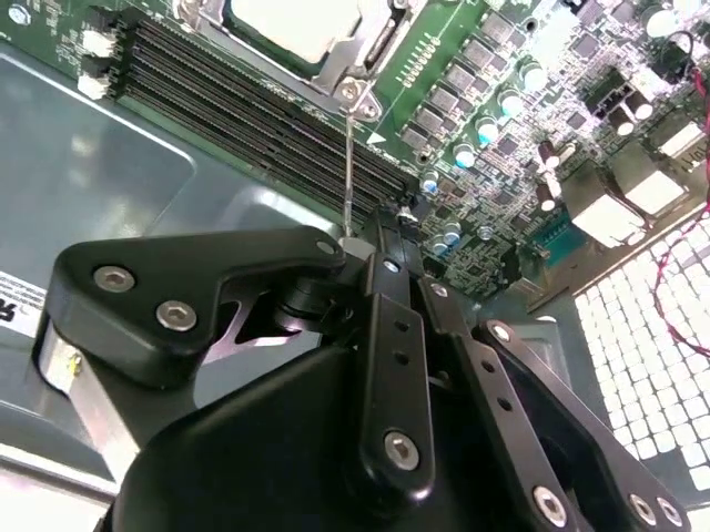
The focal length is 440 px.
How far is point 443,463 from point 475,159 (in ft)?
0.504

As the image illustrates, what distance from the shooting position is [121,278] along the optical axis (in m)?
0.072

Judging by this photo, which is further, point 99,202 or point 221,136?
point 221,136

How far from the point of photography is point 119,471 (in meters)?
0.065

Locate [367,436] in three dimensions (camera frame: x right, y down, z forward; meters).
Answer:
(0.002, 0.024, 0.062)

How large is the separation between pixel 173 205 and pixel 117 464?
0.142 metres

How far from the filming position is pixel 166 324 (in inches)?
2.70

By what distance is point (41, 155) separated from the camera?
6.69 inches

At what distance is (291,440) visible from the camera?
64 millimetres

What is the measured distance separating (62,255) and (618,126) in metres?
0.185

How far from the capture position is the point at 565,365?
18.0 cm

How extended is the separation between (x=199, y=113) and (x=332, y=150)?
0.063m

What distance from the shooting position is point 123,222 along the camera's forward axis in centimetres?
17.1

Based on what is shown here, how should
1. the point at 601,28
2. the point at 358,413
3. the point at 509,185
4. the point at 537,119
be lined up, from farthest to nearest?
the point at 509,185 > the point at 537,119 > the point at 601,28 > the point at 358,413

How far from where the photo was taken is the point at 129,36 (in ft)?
0.571

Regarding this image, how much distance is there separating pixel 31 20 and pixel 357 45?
0.141 meters

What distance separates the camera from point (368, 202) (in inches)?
8.54

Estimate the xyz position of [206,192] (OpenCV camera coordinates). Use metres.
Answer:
(-0.068, -0.033, 0.204)

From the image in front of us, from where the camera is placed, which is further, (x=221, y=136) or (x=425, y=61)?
(x=221, y=136)

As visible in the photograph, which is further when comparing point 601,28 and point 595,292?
point 595,292

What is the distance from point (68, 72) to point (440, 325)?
0.669 ft

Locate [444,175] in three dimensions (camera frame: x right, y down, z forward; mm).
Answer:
(42, -41, 205)

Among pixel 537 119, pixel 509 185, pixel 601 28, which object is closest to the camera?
pixel 601 28
